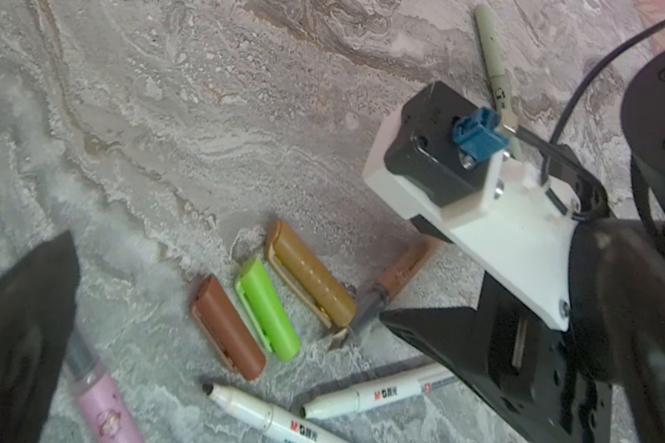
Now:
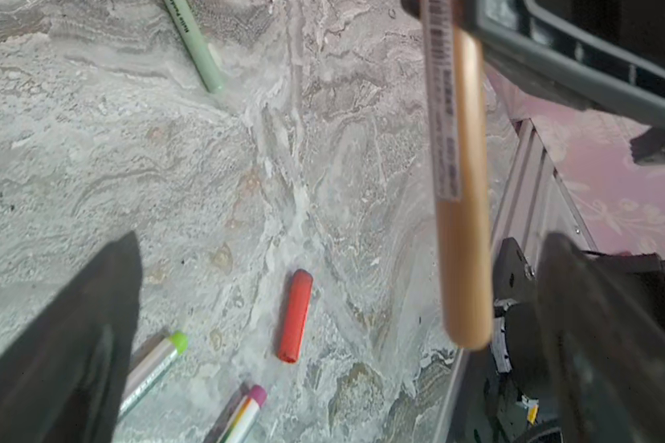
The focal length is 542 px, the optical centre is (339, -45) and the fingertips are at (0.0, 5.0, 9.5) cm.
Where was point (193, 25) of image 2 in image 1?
[514, 129]
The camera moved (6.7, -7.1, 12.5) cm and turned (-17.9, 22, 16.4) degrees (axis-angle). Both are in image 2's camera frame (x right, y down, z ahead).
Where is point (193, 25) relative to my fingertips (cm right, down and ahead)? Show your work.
Same point in image 1: (514, 129)
Lens distortion: small
With the camera's turn undone = (514, 129) rotated by (17.9, -22, -16.4) degrees = (313, -72)
Parallax in x = 313 - 193 = 120 px
Pixels from centre = 313 - 339 = -26 px
Depth = (focal length * move right - pixels from centre * move ahead) / parallax = (542 * 6.7 - (-26) * 12.5) / 120 = (3631.4 - (-325)) / 120 = 3956.4 / 120 = 33.0 cm
Right of the camera: about -8.9 cm
Down from the camera: about 4.0 cm
From the fingertips = (right, down, depth) - fingertips = (-8.9, 4.0, 33.0) - (0.0, 5.0, 9.5) = (-8.9, -1.0, 23.5) cm
Between the fingers? no
